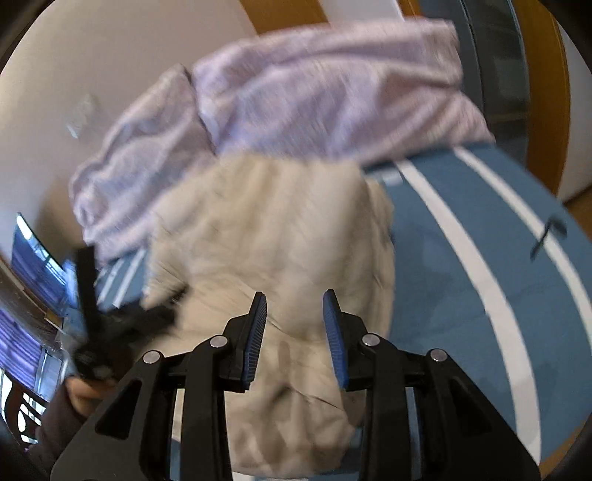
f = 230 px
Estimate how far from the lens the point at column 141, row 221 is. 51.7 cm
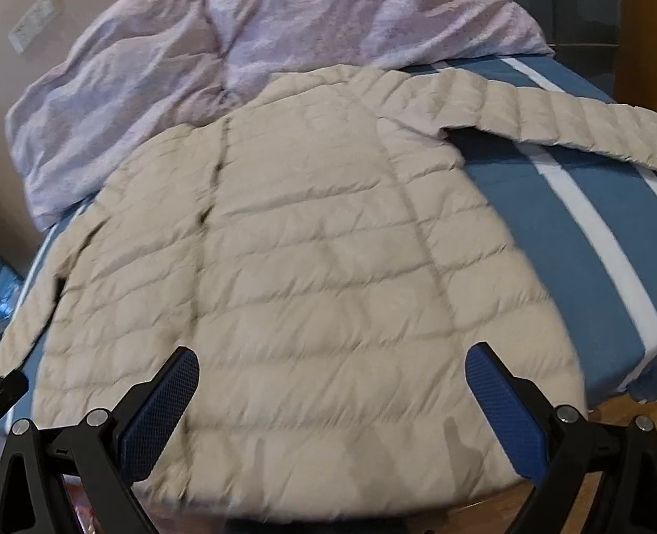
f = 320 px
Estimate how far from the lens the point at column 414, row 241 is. 20.7 cm
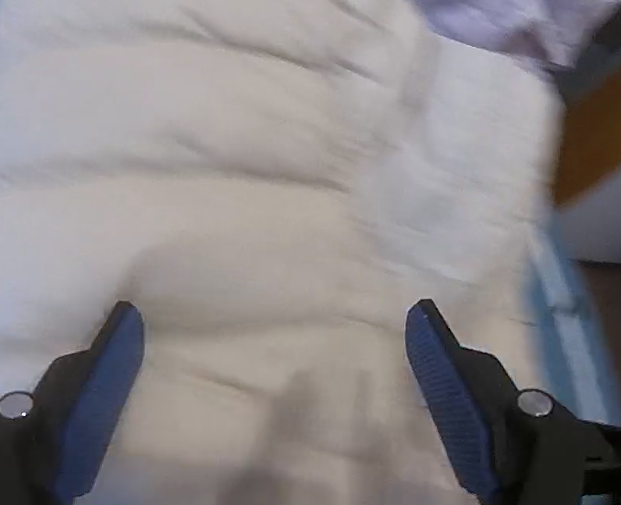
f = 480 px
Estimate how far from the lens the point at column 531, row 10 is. 42.2 cm
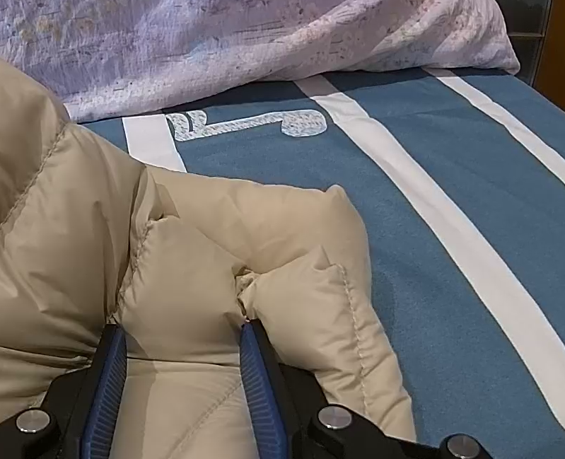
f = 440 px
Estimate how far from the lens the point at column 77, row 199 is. 10.7 cm
